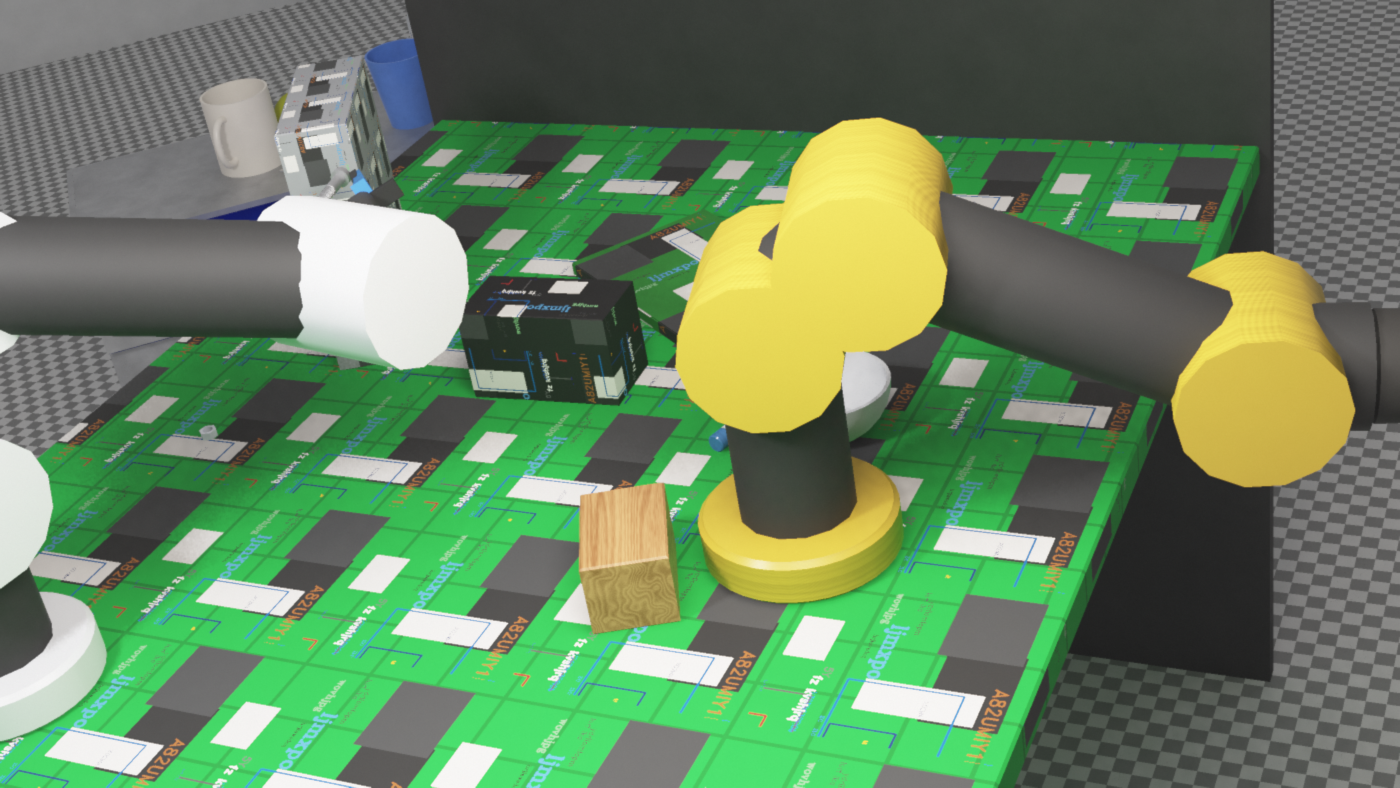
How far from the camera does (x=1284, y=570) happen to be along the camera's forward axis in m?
2.29

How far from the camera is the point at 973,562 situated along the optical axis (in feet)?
4.33

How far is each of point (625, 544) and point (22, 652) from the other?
0.42 meters

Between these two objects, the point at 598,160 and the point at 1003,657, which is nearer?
the point at 1003,657

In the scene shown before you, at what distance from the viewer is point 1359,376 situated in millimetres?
1197

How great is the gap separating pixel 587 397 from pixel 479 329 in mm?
104

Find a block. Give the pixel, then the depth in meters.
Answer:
(628, 558), 1.288 meters

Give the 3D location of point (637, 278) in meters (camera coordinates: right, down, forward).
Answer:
(-0.056, -0.104, 1.735)

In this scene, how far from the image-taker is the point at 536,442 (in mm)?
1541

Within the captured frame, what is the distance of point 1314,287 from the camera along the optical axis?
1261mm

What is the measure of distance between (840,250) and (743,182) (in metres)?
0.74

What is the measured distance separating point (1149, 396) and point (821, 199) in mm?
255

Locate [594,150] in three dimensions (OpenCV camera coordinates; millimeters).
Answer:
(-111, -256, 2030)

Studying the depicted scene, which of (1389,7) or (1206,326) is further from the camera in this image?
(1389,7)

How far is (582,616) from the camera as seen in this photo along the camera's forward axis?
4.377 feet

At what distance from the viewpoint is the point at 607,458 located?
150.5 centimetres

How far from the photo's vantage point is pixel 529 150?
6.746ft
